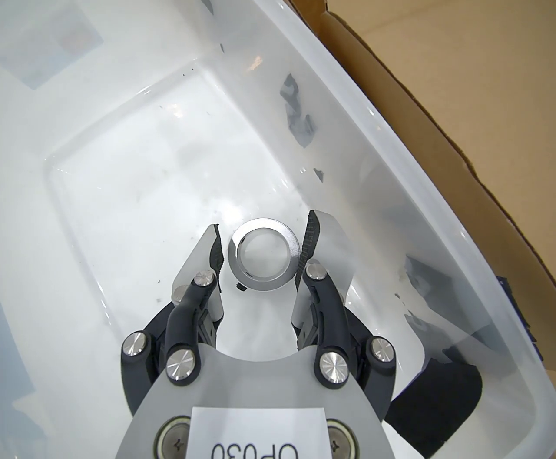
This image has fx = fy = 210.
Between the spot at pixel (39, 342) and the spot at pixel (382, 7), the lens is nearest to the spot at pixel (382, 7).
The spot at pixel (221, 407) lies at roughly two inches from the camera.
The spot at pixel (221, 407) and the spot at pixel (39, 342) sit about eight inches from each other.
The picture puts the spot at pixel (204, 272) at a depth of three inches.
